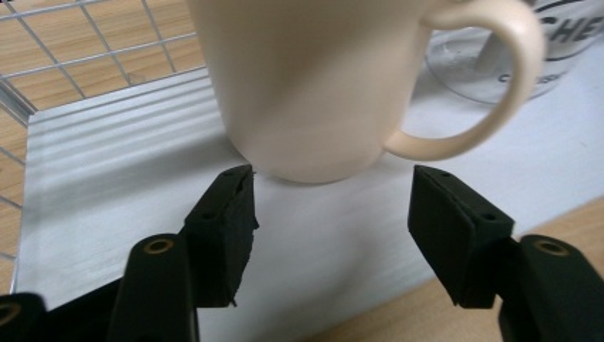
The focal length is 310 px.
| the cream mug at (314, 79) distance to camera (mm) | 87 |
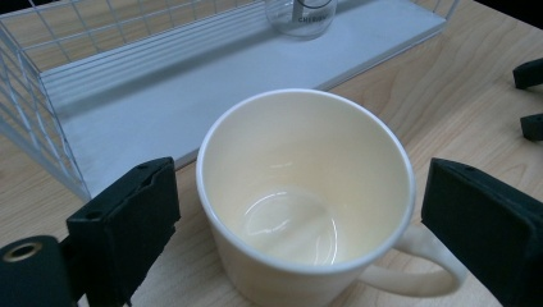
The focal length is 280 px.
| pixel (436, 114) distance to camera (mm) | 251 |
